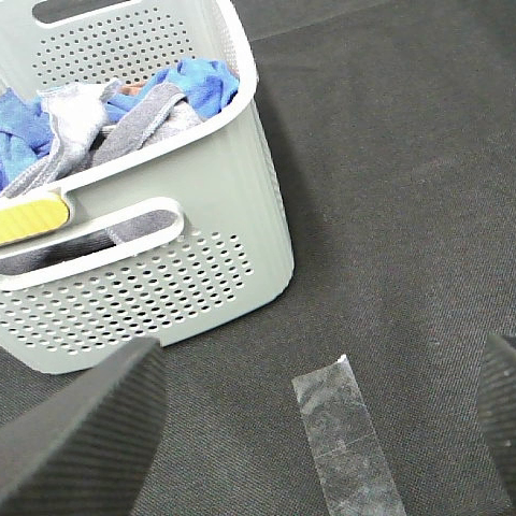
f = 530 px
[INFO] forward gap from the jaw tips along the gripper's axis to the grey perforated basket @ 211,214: 0.213 m
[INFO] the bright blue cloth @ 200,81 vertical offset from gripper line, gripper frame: Up: 0.029 m
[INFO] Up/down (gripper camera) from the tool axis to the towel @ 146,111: Up
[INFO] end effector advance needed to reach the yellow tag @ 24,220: 0.165 m
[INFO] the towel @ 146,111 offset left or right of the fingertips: Left: 0.126 m
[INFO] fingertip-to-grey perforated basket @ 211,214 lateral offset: Left: 0.066 m
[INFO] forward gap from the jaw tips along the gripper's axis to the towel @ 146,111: 0.304 m
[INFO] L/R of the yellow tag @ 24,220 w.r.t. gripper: Left
